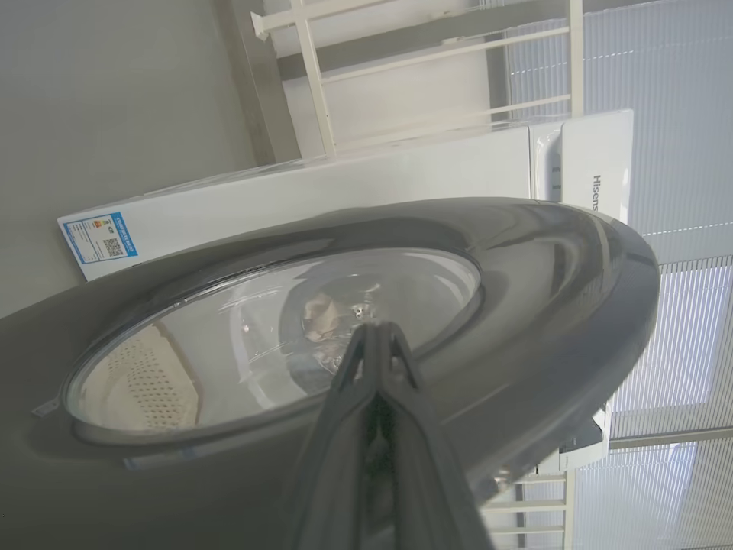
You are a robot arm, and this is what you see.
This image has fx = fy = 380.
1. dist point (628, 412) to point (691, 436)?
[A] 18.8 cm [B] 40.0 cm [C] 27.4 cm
[C]
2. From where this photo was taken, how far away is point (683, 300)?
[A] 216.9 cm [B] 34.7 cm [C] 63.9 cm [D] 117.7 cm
[D]
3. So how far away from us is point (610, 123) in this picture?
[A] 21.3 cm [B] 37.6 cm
[B]
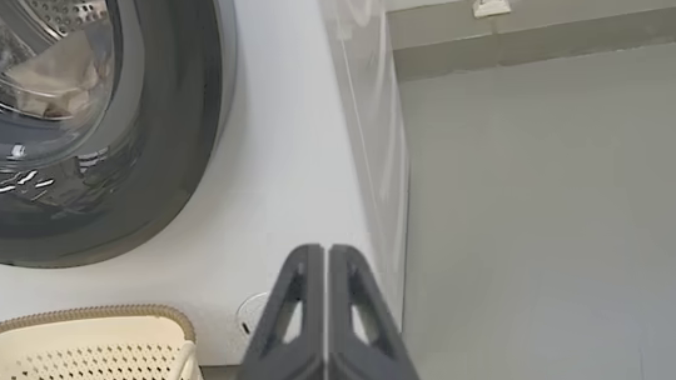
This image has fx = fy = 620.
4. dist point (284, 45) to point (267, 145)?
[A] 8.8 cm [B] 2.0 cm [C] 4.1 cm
[A]
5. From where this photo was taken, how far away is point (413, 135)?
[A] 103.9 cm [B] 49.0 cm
[A]
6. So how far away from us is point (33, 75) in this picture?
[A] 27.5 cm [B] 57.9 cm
[B]
